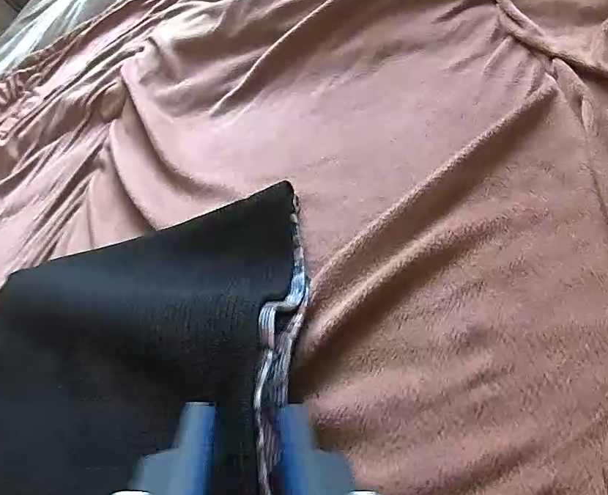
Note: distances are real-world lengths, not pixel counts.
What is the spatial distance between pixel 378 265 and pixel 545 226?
8.8 cm

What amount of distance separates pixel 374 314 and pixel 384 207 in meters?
0.062

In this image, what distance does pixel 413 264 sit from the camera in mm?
219

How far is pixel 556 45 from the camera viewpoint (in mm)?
277

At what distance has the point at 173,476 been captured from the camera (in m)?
0.077

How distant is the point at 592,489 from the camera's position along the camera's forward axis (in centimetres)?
12.9

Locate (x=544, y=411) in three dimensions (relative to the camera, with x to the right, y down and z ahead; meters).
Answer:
(0.096, 0.060, 0.157)

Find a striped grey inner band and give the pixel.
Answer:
[275,381]

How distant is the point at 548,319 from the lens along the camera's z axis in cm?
18.1

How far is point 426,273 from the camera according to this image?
0.216m

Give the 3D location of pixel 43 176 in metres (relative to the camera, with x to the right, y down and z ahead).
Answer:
(-0.320, -0.097, 0.514)

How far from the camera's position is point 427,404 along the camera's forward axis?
0.178 meters

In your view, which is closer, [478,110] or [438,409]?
[438,409]

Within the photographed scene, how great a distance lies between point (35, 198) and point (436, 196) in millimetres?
465

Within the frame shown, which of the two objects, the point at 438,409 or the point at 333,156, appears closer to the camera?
the point at 438,409

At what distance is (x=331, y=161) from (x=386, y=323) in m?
0.122

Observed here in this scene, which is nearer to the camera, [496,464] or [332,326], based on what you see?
[496,464]

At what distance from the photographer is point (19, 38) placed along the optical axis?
2.919ft
